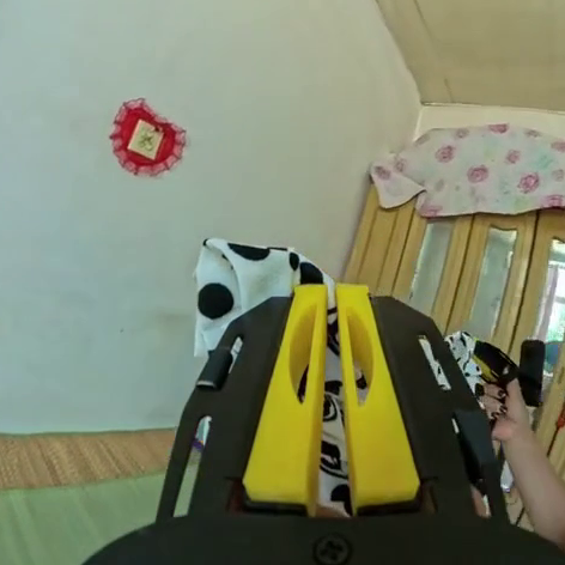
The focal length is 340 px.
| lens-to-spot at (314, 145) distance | 1.6 m |
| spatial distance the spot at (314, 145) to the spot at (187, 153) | 0.7 m |
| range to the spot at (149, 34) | 0.9 m |
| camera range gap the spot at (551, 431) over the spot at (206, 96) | 0.2 m |
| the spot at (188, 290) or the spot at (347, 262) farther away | the spot at (347, 262) |
